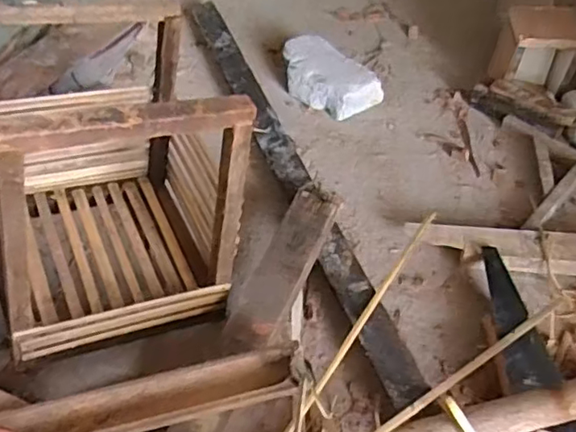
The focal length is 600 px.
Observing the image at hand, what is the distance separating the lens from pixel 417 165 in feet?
3.615

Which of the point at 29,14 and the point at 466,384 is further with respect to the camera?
the point at 466,384

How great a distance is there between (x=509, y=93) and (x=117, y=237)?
0.754m

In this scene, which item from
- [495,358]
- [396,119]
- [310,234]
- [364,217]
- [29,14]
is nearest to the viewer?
[29,14]

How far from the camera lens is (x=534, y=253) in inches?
36.32

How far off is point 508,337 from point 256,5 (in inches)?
38.52

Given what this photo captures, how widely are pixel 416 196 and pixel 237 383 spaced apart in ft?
1.708

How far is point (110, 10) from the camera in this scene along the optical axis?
0.759 meters

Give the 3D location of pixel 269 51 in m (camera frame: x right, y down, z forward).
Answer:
(-0.041, -0.367, 1.329)

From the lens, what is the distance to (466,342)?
86.9 centimetres

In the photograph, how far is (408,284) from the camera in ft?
3.060

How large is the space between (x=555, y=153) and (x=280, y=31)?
0.661 meters

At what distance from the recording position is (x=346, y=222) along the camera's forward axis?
1.011 m

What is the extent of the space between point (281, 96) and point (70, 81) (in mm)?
428

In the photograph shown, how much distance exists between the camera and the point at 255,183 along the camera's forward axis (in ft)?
3.548

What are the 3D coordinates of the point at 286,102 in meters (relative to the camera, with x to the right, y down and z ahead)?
(-0.003, -0.228, 1.200)

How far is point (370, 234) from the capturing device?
0.992 meters

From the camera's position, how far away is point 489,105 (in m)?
1.143

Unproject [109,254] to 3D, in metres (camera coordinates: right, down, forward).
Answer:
(-0.274, 0.059, 0.913)

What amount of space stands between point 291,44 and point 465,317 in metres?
0.650

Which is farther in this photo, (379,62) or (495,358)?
(379,62)

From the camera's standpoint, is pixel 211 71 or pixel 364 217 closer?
pixel 364 217

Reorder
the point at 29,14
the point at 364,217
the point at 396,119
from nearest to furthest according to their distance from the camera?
the point at 29,14, the point at 364,217, the point at 396,119
